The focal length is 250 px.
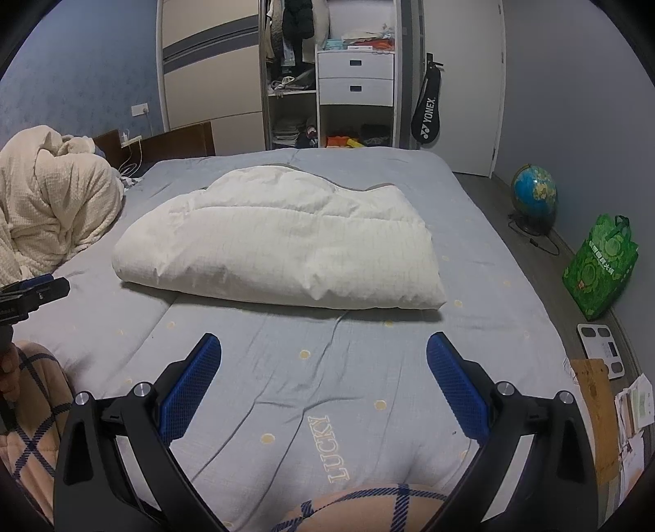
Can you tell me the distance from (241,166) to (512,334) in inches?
40.35

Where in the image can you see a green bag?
(602,266)

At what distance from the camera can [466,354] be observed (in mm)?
259

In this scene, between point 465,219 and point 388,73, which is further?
point 388,73

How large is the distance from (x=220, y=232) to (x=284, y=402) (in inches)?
9.23

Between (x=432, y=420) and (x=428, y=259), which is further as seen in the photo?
(x=428, y=259)

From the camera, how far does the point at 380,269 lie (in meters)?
0.301

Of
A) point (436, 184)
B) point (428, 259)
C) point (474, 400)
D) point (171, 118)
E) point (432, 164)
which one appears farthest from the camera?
point (171, 118)

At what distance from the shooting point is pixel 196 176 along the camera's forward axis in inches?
36.02

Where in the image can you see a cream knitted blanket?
(49,213)

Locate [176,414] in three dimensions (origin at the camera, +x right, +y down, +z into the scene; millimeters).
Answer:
(-49, 49, 62)

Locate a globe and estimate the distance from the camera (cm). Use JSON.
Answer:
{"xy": [534, 196], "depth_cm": 96.7}

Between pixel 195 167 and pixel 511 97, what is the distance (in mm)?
2371

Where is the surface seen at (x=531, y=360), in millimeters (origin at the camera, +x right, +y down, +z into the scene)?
(269, 122, 231)

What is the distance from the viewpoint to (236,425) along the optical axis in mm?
208

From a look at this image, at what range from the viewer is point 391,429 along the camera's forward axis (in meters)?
0.203

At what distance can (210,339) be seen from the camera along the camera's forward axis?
98 millimetres

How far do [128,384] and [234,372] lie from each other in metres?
0.161

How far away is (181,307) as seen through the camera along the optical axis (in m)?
0.345

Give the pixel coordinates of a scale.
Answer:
(602,351)

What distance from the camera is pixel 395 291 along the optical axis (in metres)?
0.296
